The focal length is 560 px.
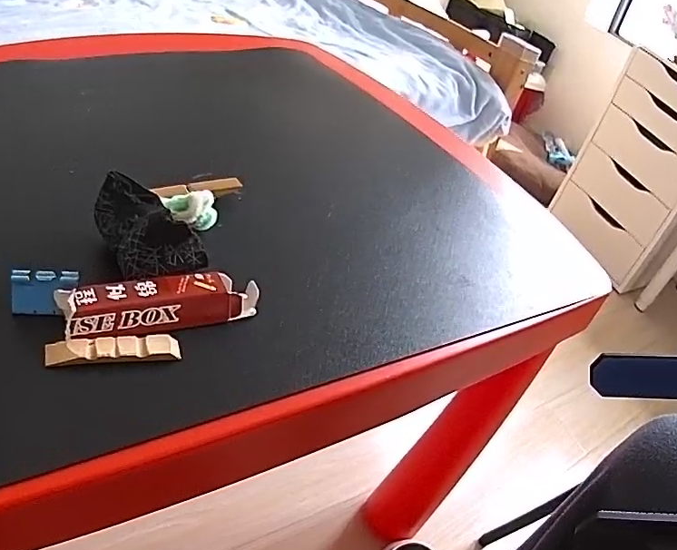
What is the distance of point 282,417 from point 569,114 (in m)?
2.31

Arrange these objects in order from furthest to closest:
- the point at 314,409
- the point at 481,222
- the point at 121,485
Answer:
the point at 481,222 > the point at 314,409 > the point at 121,485

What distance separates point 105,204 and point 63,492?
5.89 inches

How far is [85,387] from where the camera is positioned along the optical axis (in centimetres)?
20.9

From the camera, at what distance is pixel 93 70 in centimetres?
47.2

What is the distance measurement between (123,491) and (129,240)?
121 millimetres

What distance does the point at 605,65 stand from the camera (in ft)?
6.53

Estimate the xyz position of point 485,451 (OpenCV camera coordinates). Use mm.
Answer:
(258, 284, 899)

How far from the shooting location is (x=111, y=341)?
22.7cm

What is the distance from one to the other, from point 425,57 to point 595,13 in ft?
4.71

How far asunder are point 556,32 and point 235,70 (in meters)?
2.04

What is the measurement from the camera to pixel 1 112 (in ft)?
1.23

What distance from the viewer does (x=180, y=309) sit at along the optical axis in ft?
0.81

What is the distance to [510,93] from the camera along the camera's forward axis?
1.08 meters

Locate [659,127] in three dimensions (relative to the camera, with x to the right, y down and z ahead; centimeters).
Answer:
(91.6, -46.7, 136.9)

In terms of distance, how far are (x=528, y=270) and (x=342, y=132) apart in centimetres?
19.7

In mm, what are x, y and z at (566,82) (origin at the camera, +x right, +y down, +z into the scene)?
(973, -847, 2129)

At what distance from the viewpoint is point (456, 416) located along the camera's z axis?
0.58 metres

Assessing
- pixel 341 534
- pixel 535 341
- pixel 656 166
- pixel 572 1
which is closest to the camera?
pixel 535 341

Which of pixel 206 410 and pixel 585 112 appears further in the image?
pixel 585 112

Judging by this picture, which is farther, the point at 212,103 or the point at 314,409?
the point at 212,103

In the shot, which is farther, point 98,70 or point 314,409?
point 98,70

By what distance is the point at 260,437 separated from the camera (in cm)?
23.2
